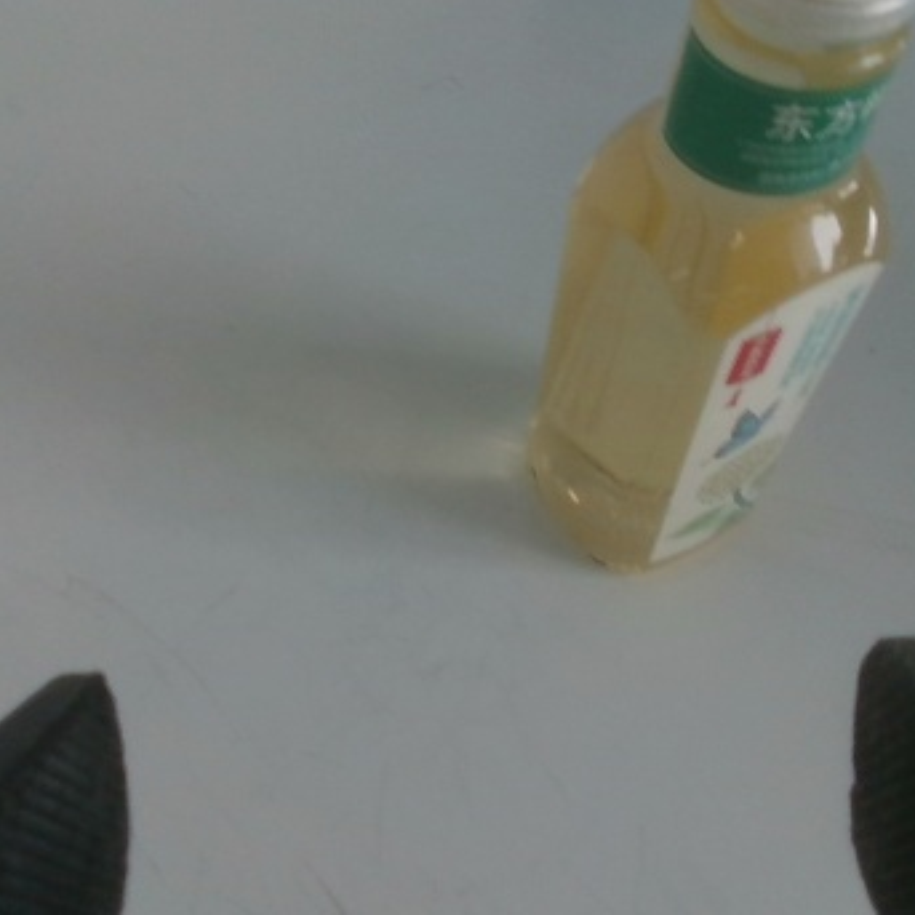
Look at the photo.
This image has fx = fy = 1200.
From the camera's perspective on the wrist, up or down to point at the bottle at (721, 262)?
The gripper should go up.
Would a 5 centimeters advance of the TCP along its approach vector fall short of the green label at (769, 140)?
Yes.
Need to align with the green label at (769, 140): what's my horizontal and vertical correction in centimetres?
It needs 5.2 centimeters right and 3.9 centimeters up.
